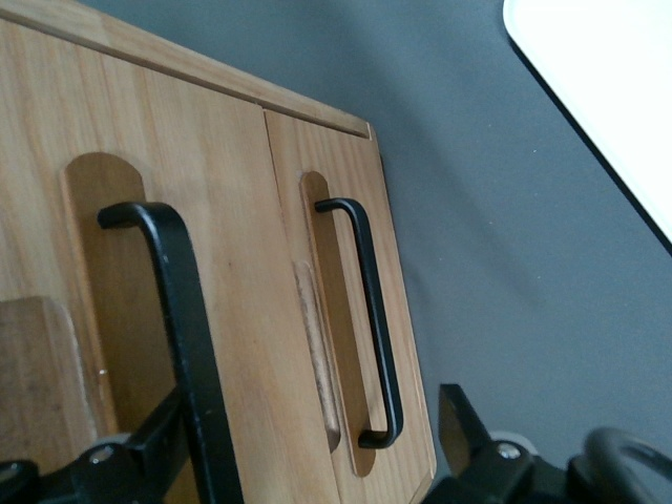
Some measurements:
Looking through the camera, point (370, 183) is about 349 mm away.
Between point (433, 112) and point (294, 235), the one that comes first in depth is point (294, 235).
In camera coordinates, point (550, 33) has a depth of 298 mm.
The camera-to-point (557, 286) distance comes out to 317 mm.
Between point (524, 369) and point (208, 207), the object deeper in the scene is point (524, 369).
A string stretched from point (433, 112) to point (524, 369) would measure 231 mm.
